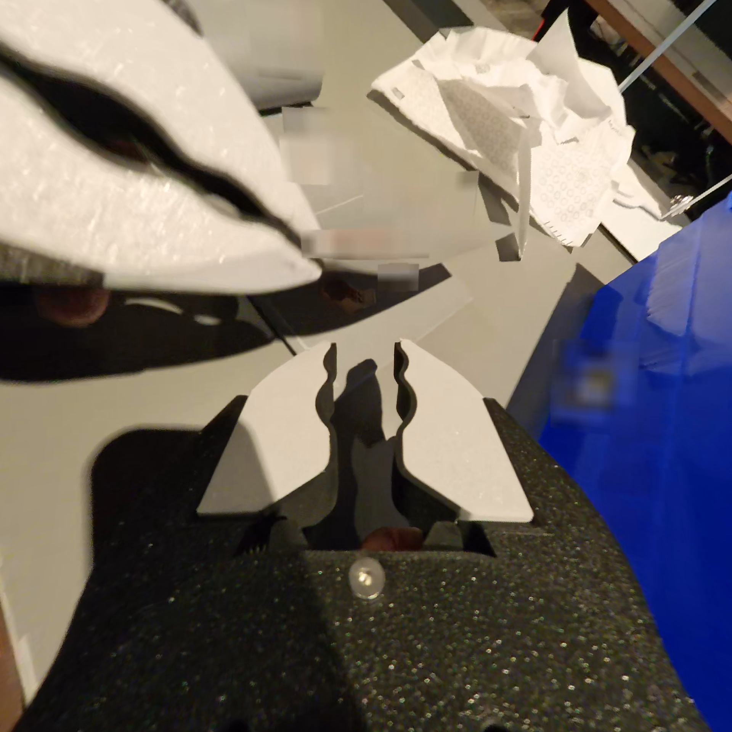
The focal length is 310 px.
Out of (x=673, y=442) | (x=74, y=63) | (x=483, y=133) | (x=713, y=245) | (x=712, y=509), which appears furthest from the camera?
(x=483, y=133)

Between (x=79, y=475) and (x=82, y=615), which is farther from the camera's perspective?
(x=79, y=475)

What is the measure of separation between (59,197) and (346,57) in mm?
319

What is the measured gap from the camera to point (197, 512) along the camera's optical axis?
0.062 m

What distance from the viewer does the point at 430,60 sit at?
0.276 m

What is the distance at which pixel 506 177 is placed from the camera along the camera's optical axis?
25.8 cm

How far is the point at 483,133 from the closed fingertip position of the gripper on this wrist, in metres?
0.240

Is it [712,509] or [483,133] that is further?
[483,133]

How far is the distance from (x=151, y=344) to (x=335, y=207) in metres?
0.136

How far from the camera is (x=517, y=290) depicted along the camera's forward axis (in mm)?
236

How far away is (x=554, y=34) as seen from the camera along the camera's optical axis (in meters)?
0.246

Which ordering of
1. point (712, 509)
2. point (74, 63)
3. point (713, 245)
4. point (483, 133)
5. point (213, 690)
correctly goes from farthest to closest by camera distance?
point (483, 133), point (713, 245), point (712, 509), point (74, 63), point (213, 690)

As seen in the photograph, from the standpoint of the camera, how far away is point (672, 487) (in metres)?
0.102

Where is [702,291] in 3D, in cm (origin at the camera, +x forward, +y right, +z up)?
(15.1, 16.5, 3.6)

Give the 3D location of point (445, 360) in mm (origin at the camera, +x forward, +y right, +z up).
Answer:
(191, 49, 3)

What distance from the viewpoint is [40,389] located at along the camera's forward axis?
123 millimetres

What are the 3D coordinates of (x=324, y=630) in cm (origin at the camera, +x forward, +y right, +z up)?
(4.4, -0.6, -3.8)

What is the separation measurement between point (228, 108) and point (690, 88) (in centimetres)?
161.6

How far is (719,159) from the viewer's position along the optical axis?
41.32 inches

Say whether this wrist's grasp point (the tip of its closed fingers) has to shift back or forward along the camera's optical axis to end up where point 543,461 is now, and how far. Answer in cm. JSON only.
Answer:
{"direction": "back", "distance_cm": 6.9}

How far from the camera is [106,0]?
6.0 centimetres

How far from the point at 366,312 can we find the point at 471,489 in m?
0.131

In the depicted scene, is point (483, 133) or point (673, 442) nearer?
point (673, 442)

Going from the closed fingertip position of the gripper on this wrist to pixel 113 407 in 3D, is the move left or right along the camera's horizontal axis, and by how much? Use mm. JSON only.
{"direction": "left", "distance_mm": 105}

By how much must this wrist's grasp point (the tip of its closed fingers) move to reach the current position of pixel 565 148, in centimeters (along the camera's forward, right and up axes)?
(11.5, 16.8, 17.3)

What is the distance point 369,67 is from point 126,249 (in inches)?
12.81

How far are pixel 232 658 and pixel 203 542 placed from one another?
0.021 m
